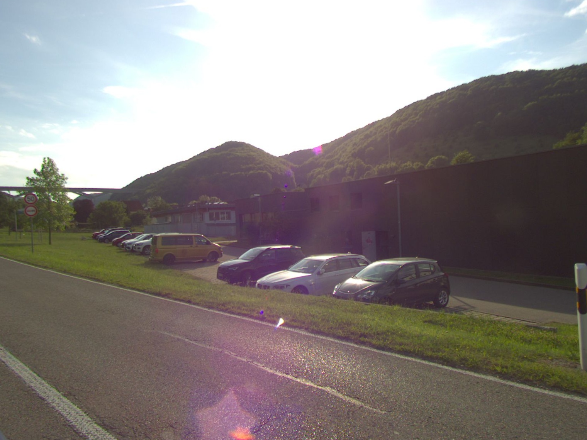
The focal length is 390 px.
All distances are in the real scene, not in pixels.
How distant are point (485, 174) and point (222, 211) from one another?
157ft

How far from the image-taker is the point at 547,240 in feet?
59.9

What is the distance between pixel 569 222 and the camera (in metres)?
17.5

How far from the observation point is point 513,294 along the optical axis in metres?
14.0

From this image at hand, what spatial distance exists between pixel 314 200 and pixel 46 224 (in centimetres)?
2561

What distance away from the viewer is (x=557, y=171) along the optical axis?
17786 millimetres

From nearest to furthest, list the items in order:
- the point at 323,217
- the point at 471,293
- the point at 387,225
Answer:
the point at 471,293 < the point at 387,225 < the point at 323,217

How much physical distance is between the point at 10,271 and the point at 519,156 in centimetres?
2152

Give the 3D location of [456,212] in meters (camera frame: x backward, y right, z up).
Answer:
(-21.97, 9.08, 0.42)

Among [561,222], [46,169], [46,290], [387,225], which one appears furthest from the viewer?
[46,169]

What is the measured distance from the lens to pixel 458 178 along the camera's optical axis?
21743 millimetres

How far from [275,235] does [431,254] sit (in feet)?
47.5

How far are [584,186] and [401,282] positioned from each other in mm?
11632

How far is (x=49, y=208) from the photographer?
35622mm

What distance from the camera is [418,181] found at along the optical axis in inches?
942

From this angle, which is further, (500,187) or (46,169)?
(46,169)

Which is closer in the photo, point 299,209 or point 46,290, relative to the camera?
point 46,290

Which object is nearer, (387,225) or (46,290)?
(46,290)

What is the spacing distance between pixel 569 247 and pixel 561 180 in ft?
9.48

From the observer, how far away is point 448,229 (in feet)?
73.5

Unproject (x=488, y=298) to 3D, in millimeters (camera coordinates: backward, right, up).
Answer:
(-13368, 6587, -2581)

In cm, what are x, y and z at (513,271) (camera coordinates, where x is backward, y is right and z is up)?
(-1955, 1084, -244)

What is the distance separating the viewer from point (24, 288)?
8536 mm
